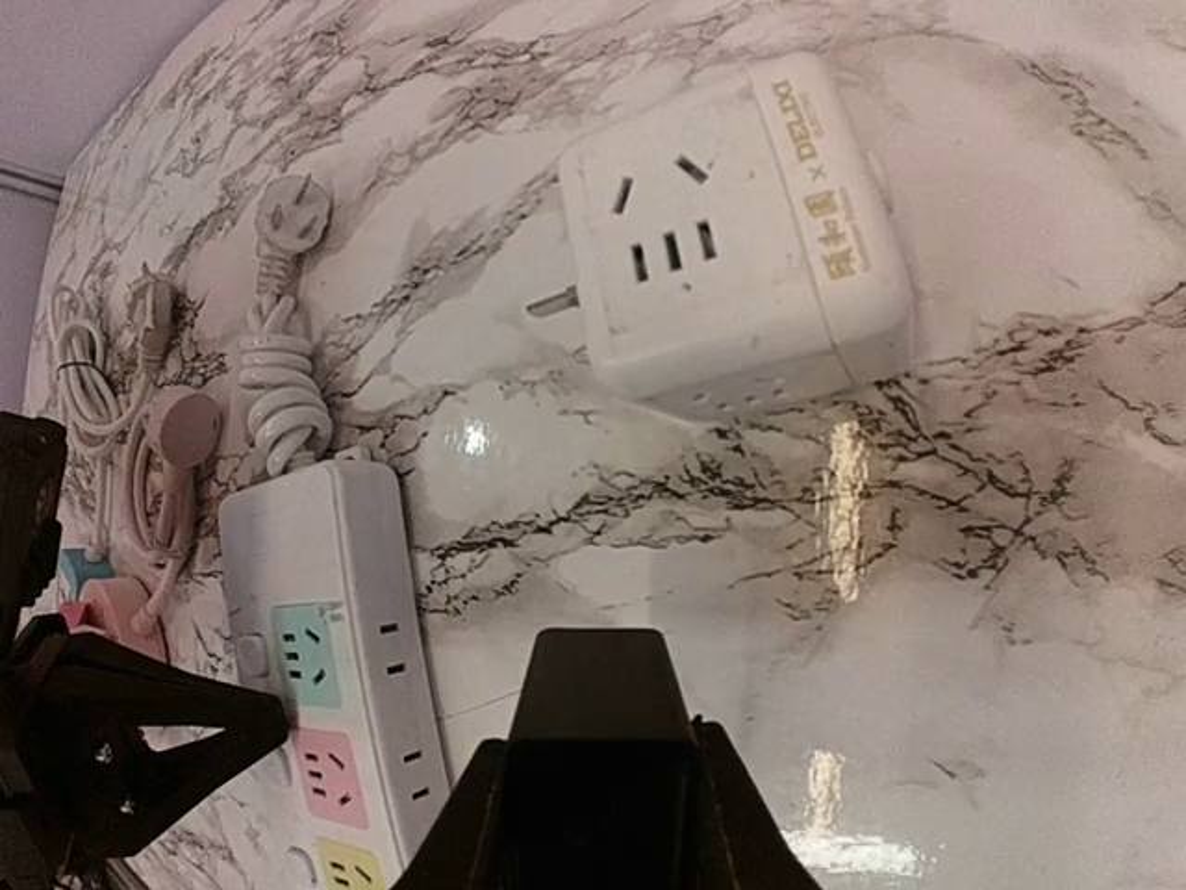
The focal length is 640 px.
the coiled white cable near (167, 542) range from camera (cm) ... 27.1
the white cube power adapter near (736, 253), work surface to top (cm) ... 5.8
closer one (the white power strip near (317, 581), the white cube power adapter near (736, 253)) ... white cube power adapter
